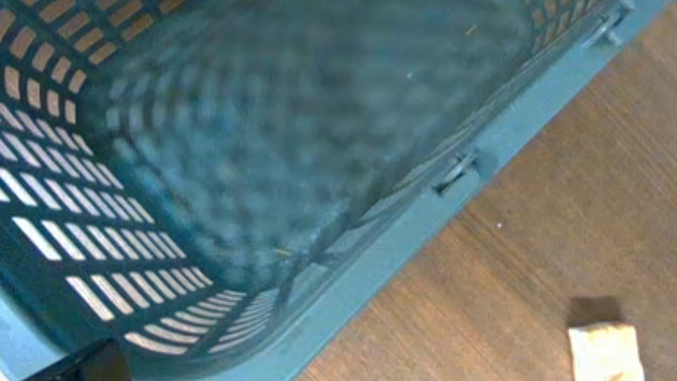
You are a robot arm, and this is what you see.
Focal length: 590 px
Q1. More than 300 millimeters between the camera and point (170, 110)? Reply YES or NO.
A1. YES

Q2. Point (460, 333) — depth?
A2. 500 millimeters

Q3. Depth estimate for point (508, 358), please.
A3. 497 millimeters

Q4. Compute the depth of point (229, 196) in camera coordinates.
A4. 498 millimeters

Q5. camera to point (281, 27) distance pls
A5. 522 millimeters

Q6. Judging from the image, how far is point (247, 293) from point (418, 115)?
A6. 205 millimeters

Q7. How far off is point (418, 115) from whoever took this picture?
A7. 508 millimeters

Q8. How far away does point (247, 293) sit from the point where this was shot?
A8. 481 millimeters

